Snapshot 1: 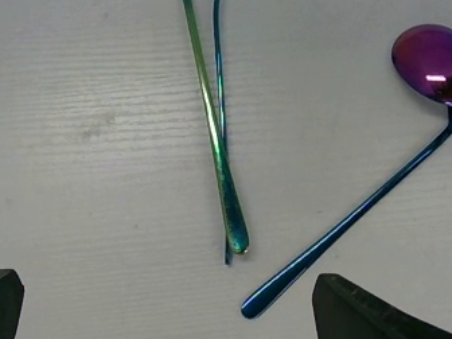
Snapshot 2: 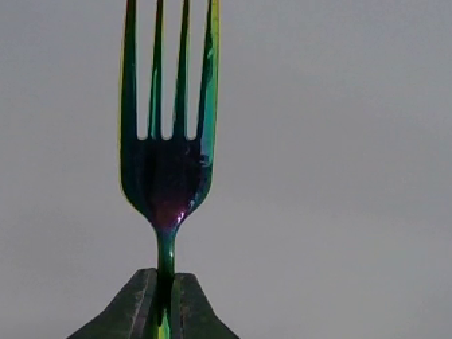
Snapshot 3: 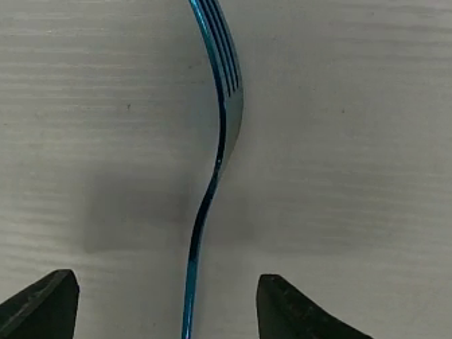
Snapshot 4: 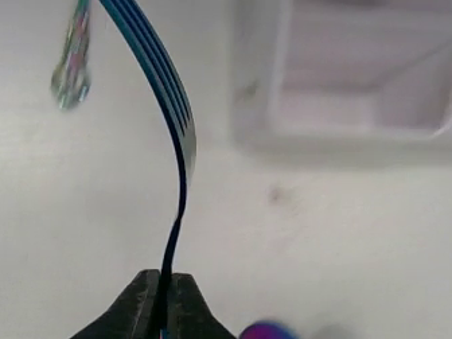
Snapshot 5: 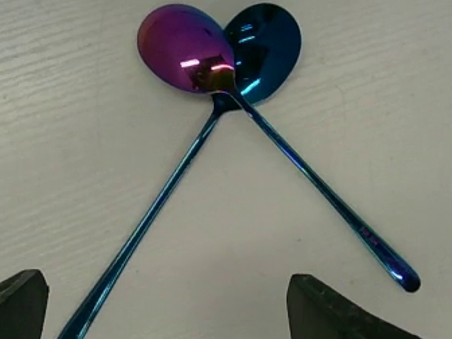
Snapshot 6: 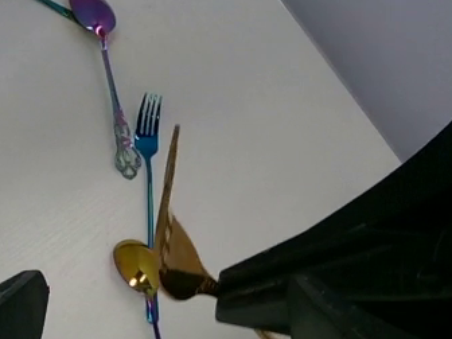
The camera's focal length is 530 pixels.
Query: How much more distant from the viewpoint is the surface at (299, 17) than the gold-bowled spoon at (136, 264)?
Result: about 299 millimeters
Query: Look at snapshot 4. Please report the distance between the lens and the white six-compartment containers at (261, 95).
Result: about 281 millimeters
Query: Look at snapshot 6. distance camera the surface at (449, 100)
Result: about 673 millimeters
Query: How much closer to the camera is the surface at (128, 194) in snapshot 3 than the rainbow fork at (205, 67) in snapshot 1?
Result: 153 millimeters
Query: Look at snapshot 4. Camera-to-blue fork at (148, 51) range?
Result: about 124 millimeters
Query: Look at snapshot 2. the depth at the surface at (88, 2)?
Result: about 208 millimeters
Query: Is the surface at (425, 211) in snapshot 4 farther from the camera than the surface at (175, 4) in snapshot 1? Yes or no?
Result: yes
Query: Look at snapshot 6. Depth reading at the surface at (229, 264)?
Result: about 502 millimeters
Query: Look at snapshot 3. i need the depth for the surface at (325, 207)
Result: about 156 millimeters
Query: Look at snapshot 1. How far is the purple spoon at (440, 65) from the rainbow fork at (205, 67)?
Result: about 124 millimeters
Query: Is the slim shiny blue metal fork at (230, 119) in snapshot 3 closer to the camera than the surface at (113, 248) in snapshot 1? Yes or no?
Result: yes
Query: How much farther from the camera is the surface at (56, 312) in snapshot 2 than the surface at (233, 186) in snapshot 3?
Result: 161 millimeters
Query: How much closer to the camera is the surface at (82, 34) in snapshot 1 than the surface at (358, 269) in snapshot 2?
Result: 91 millimeters
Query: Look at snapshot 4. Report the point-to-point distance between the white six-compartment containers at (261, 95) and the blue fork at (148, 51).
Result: about 161 millimeters
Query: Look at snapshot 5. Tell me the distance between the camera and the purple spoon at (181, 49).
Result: about 259 millimeters
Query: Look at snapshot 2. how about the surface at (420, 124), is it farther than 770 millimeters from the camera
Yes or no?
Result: no
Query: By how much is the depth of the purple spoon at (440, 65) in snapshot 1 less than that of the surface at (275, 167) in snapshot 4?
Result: 46 millimeters
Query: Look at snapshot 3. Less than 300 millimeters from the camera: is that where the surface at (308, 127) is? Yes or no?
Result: yes
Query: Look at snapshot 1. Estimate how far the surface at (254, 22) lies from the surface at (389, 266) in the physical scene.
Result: about 156 millimeters
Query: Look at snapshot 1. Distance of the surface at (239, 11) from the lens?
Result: about 309 millimeters
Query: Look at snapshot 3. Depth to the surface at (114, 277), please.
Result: about 159 millimeters
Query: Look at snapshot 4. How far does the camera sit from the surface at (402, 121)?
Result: about 308 millimeters
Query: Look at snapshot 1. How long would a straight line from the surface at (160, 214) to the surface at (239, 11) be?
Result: about 123 millimeters
